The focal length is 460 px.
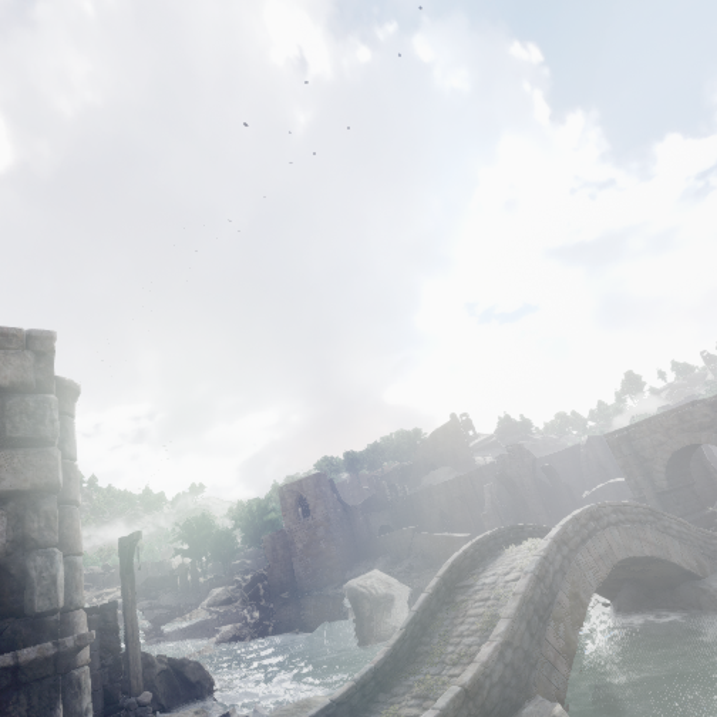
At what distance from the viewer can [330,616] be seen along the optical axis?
3706 centimetres

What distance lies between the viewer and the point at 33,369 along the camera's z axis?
5.47 m

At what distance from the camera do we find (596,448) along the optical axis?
47.0 m

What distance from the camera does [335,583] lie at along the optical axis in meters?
45.2

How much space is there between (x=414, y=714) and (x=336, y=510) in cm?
4099

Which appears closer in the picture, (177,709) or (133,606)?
(133,606)

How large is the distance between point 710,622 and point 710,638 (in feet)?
1.69

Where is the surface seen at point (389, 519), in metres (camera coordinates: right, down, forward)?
(3.44, 19.39, 53.70)

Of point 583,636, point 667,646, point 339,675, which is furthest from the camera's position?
point 339,675

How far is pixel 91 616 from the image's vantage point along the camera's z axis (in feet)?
41.6

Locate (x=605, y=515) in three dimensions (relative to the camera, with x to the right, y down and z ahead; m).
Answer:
(7.50, 4.89, 14.44)

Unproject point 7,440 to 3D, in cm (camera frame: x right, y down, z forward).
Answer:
(-408, 96, 492)

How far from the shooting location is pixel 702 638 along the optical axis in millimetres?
14574

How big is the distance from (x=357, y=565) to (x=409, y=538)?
7662mm

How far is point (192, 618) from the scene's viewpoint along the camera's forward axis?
148 ft

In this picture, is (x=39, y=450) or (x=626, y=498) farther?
(x=626, y=498)

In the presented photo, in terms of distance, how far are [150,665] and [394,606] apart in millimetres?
18302

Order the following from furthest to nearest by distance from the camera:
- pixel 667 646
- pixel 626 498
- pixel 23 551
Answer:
pixel 626 498 → pixel 667 646 → pixel 23 551

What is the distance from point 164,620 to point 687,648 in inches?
2574

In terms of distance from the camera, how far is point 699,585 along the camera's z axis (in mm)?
15439

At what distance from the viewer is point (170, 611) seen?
63.8 metres

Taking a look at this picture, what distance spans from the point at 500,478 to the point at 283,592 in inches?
1147

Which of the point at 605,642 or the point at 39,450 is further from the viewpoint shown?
the point at 605,642
